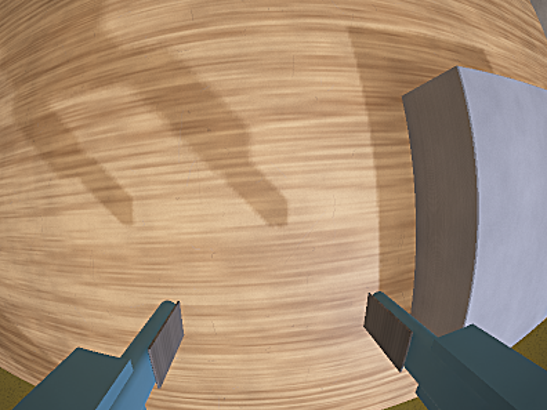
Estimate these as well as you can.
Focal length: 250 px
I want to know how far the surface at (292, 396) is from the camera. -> 17.9cm
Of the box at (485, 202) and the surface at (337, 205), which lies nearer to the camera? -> the box at (485, 202)
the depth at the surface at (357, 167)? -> 16.3cm
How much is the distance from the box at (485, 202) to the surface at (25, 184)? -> 33.0cm
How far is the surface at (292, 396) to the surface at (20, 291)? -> 28.0cm
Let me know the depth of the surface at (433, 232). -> 14.9cm
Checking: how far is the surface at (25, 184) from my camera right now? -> 14.4cm
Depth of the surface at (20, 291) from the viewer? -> 15.2cm
